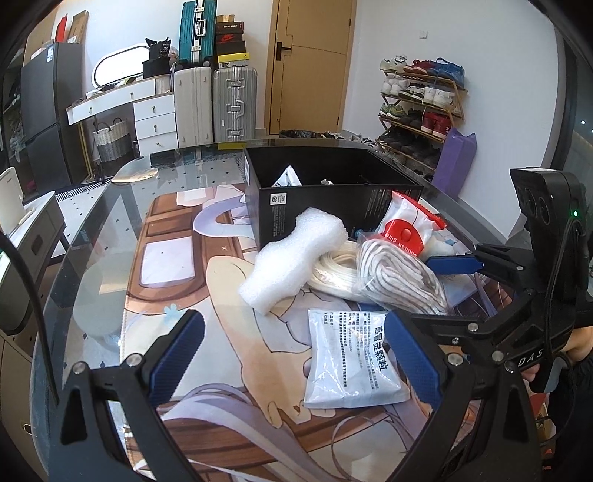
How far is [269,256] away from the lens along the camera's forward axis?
0.167 metres

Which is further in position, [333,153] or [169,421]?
[333,153]

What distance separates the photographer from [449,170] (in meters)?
1.138

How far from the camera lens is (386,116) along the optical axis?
4.831 ft

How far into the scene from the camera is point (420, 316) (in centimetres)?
12.6

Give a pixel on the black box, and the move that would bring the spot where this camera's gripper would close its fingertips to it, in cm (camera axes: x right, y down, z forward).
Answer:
(334, 192), offset (3.3, -8.0, 5.5)

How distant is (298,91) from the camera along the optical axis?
2.011 metres

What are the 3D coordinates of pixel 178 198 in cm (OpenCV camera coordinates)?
(-16.7, -6.9, 29.2)

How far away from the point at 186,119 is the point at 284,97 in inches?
43.15

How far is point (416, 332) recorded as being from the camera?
8.4cm

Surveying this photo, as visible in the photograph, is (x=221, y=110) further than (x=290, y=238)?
Yes

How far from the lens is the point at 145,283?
0.177 m

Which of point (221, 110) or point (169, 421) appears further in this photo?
point (221, 110)

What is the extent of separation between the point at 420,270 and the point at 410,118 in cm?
167.7

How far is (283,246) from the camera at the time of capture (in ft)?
0.558

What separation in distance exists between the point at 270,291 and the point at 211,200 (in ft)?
0.627

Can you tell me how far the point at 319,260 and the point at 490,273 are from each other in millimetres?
160

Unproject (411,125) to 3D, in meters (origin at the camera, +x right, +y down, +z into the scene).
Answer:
(0.843, -0.884, 1.332)
